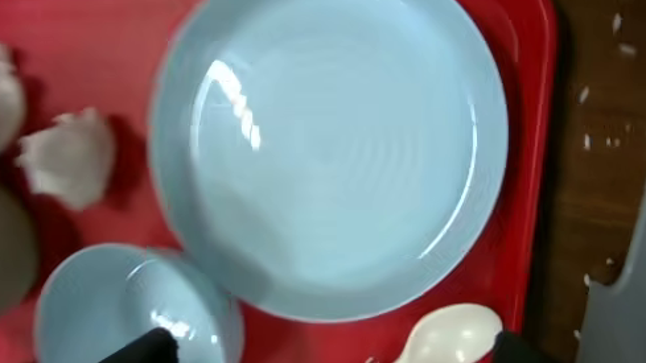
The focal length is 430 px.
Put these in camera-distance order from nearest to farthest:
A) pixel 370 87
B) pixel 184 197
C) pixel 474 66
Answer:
pixel 474 66
pixel 370 87
pixel 184 197

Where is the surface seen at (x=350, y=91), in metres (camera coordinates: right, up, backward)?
(0.015, 0.047, -0.228)

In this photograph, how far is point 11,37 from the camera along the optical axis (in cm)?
28.9

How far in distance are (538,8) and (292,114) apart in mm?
129

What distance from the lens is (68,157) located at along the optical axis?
0.778ft

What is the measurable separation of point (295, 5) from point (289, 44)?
2.0 cm

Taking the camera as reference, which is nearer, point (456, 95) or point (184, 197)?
point (456, 95)

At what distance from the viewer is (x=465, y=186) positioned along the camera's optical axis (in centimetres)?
20.9

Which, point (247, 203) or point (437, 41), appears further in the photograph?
point (247, 203)

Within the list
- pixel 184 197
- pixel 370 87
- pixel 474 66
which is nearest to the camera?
pixel 474 66

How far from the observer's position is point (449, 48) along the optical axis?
204mm

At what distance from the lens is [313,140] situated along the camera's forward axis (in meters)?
0.236

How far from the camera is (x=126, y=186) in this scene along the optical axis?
0.273 meters

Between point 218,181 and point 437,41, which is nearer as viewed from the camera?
point 437,41

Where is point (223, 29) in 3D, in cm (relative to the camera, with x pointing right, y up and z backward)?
(-5.3, 8.2, -23.5)

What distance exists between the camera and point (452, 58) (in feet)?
0.673

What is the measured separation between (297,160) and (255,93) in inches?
1.77

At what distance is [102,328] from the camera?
0.267m

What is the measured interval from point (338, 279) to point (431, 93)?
0.110 m

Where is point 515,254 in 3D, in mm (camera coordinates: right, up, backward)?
(92, -35, -201)

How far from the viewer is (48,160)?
237 millimetres

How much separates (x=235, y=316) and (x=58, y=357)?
10.7cm
